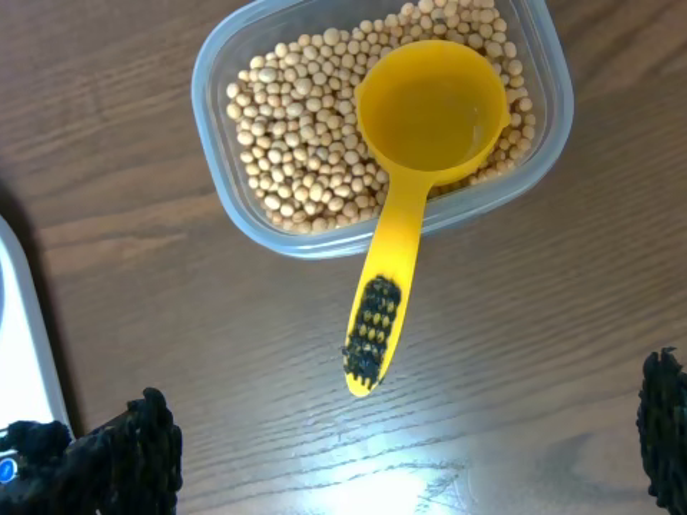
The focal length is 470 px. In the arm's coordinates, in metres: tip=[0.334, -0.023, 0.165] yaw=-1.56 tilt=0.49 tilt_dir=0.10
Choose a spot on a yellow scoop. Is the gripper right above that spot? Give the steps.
Yellow scoop: at (431, 93)
Where the gripper would land: (405, 335)
Error right in the picture ≈ 0.012 m
Error up in the picture ≈ 0.118 m
Picture right, in the arm's axes = (cos(yaw), sin(yaw)) = (cos(-1.56), sin(-1.56)) = (0.011, -1.000)
Picture up, in the arm's axes = (-sin(yaw), cos(yaw)) = (1.000, 0.011)
Move = error right · picture right + error up · picture up = 0.012 · (0.011, -1.000) + 0.118 · (1.000, 0.011) = (0.118, -0.011) m
Target = tip + move = (0.334, -0.023) + (0.118, -0.011) = (0.452, -0.034) m
Length of the move = √(0.118² + (-0.011)²) = 0.119 m
Lined up (within 0.02 m)? 0.119 ≥ 0.02, so no
